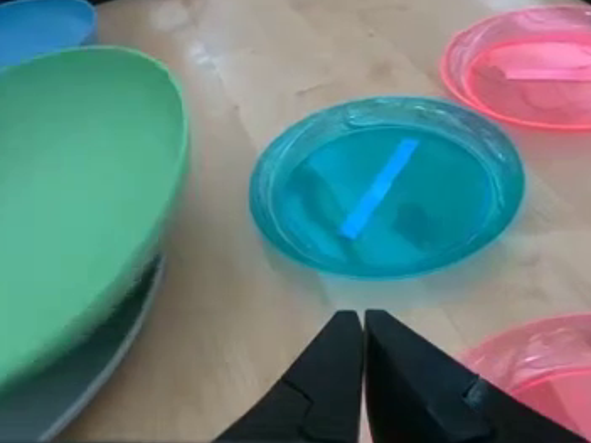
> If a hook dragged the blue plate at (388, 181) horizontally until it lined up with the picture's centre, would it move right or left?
Left.
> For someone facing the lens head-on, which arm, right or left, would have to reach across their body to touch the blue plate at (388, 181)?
Right.
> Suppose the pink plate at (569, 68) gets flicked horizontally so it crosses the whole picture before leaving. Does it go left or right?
Left.
